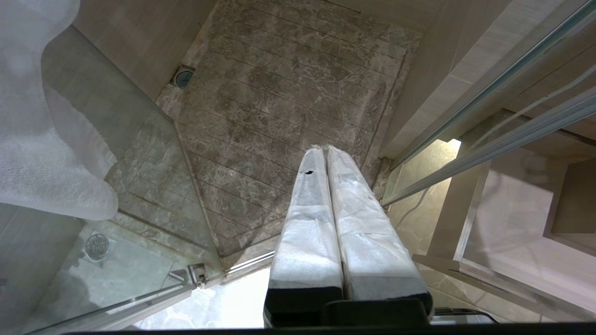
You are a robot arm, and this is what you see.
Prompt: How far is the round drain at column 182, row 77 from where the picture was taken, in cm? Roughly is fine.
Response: 114 cm

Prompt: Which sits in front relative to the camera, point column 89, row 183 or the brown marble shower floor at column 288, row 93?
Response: point column 89, row 183

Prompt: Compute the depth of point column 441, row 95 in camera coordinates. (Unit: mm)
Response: 605 mm

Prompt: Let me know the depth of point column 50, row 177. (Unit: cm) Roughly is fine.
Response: 25 cm

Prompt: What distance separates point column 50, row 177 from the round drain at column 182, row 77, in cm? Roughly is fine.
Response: 99 cm

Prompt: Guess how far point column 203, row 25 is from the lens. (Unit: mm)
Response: 1199 mm

